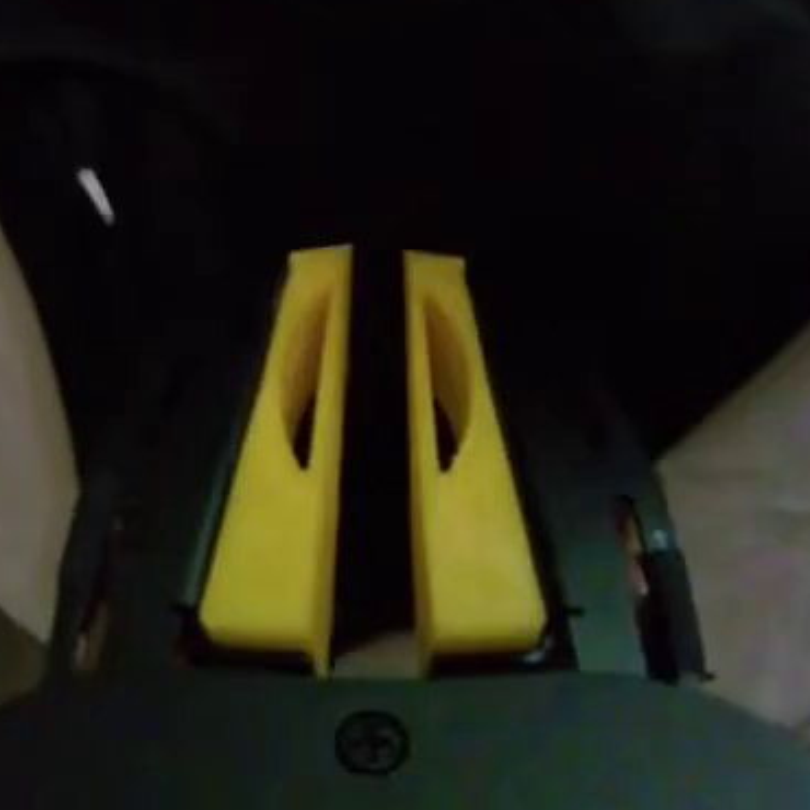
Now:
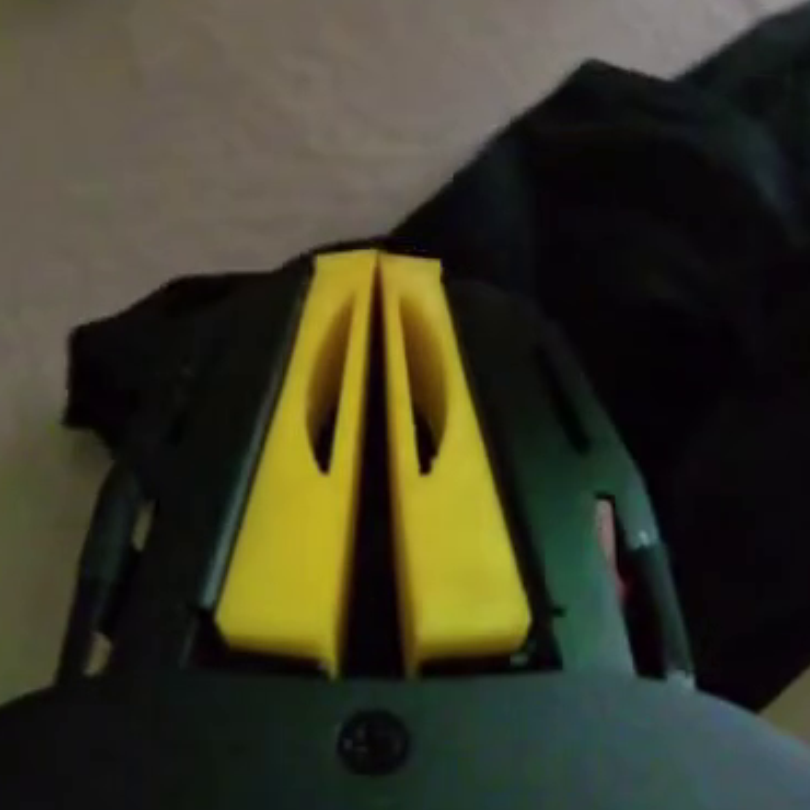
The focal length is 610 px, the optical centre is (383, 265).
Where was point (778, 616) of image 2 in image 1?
[697, 255]
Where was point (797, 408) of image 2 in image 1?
[680, 10]
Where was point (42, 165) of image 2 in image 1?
out of view
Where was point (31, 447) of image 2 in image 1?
out of view
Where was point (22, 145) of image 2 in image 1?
out of view
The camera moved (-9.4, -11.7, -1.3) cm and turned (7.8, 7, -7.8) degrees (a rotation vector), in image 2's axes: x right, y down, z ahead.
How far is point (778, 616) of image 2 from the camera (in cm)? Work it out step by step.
Same point in image 1: (697, 255)
Lens distortion: too large to triangulate
Depth by eye ≈ 20.7 cm
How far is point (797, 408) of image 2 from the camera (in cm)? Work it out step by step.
Same point in image 1: (680, 10)
Lens distortion: too large to triangulate
Depth by eye ≈ 23.7 cm
